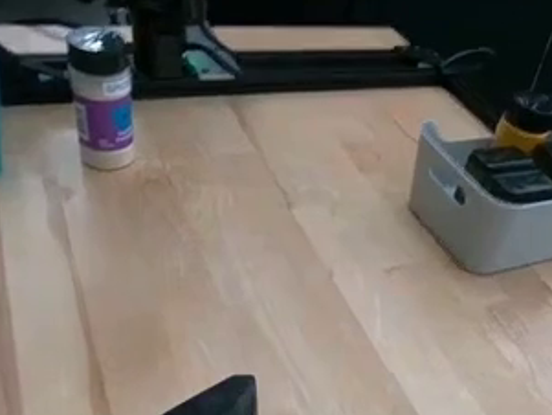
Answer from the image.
Give your best guess for how wide the lid at <98, 59> is. (Unit: inches) -> 1.6 inches
